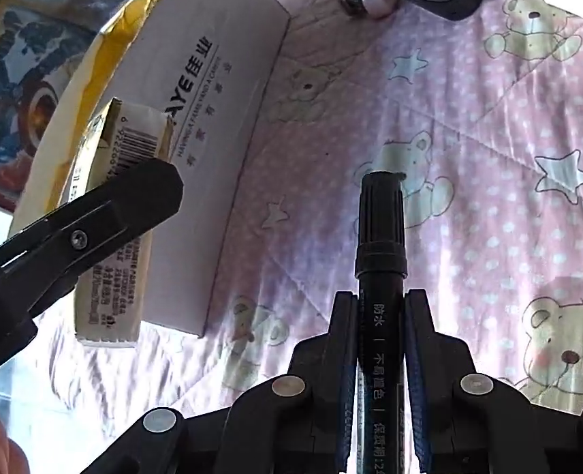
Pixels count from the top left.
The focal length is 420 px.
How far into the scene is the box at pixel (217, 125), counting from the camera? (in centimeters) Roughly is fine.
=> 30 cm.
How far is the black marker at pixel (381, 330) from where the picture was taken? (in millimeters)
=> 109 mm.
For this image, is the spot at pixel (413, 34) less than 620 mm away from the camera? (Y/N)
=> Y.
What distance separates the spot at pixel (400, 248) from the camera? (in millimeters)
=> 120 mm.
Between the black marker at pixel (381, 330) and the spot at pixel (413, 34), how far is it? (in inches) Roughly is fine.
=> 9 in.
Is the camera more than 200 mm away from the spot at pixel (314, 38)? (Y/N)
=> Y.
